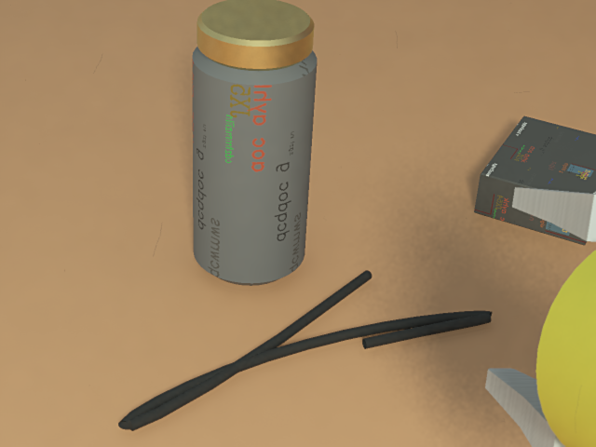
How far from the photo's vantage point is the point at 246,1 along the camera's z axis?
0.525 meters

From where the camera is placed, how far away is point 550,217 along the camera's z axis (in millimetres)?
296

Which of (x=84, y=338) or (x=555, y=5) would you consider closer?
(x=84, y=338)

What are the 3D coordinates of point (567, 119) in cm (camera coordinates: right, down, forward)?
(18.5, -7.1, 74.1)

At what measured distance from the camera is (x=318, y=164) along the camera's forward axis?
2.211ft

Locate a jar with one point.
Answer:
[251,139]

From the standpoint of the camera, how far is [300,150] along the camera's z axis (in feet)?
1.729

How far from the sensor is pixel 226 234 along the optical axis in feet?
1.779

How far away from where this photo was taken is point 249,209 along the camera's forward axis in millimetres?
532

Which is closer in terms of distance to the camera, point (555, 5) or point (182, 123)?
point (182, 123)

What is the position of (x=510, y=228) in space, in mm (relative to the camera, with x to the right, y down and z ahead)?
(123, 3, 623)

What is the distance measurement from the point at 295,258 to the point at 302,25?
0.126m

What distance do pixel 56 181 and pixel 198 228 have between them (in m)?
0.130

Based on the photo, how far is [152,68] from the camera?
30.58 inches

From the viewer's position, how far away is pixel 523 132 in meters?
0.664

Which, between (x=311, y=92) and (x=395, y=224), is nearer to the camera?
(x=311, y=92)

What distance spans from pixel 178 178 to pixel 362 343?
18.3cm

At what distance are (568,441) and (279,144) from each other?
28.0cm
